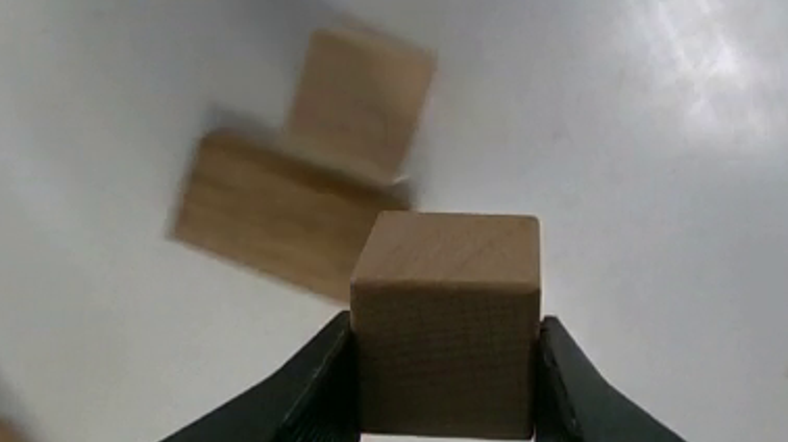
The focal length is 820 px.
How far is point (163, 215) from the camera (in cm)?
22.8
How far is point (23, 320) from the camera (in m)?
0.24
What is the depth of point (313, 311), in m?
0.24
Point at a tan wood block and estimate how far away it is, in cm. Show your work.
Location: (365, 82)
Opposite edges: (337, 167), (378, 36)
Span in pixels = sqrt((378 - 337)^2 + (167 - 36)^2) = 137 px
Real span: about 3.2 cm
Depth = focal length * real span / span in pixels = 820 * 3.2 / 137 = 19.2 cm
